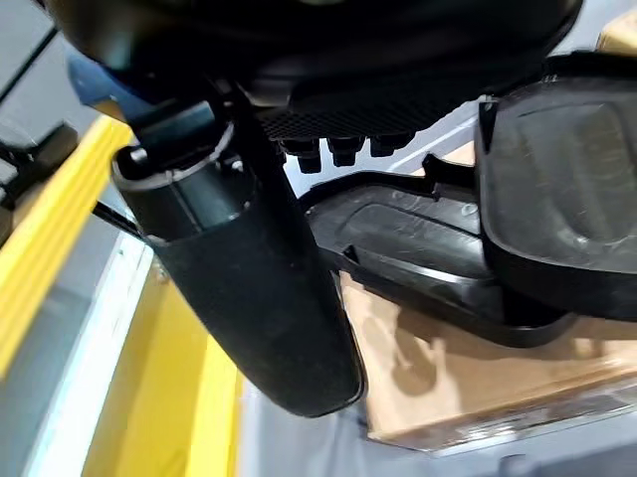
Which would the camera see as farther away: pixel <254, 365> or pixel <510, 419>?
pixel <510, 419>
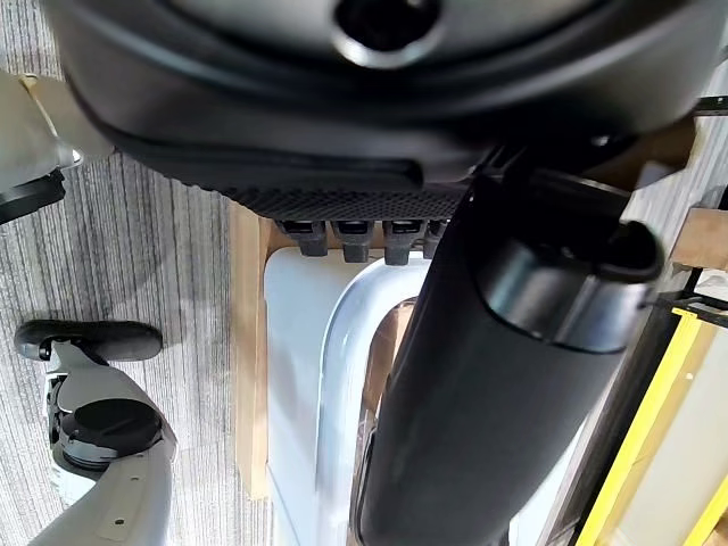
Which would the camera see as farther away: pixel <672, 126> or pixel <386, 522>?
pixel <386, 522>
